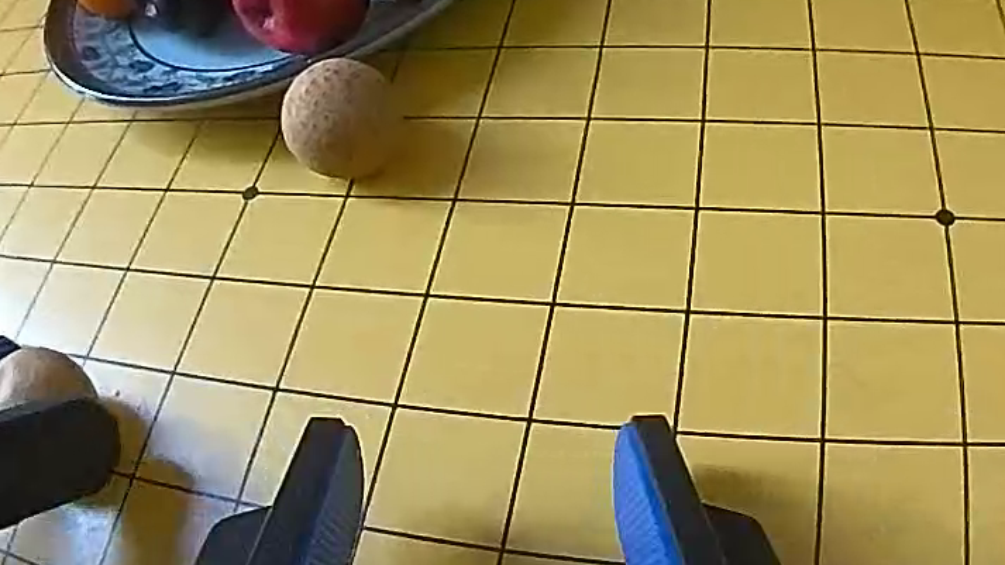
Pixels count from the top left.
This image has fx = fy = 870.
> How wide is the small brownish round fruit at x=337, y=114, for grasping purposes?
The small brownish round fruit at x=337, y=114: about 2.4 centimetres.
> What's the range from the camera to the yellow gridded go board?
14.8 centimetres.
